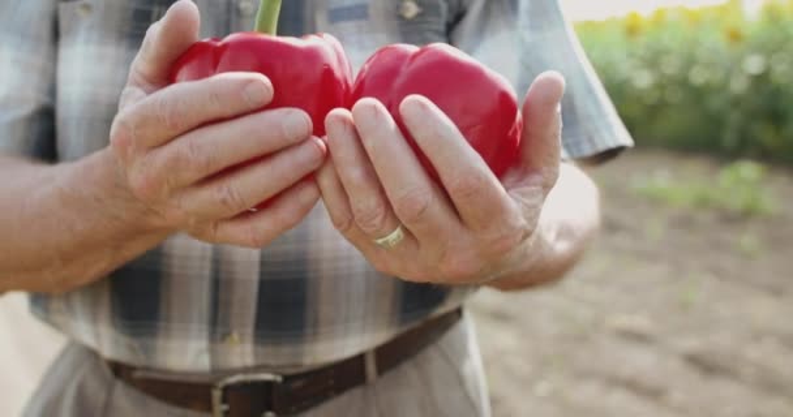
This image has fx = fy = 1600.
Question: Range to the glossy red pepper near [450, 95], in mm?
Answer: It's roughly 802 mm from the lens.

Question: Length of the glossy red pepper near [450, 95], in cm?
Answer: I'd put the glossy red pepper near [450, 95] at 8.5 cm.

